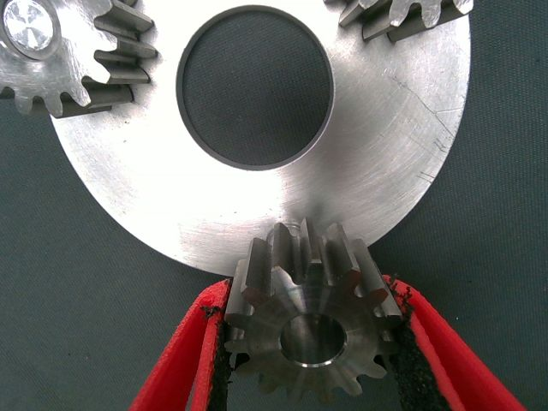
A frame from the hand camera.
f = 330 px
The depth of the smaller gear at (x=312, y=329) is 8.1 cm.
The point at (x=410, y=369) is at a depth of 7.3 cm.
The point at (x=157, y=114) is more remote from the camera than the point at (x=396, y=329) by 2.8 cm.
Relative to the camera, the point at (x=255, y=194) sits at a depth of 11.7 cm.
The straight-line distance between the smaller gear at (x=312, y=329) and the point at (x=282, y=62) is 8.1 cm.
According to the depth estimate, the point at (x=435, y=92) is 10.6 cm from the camera.
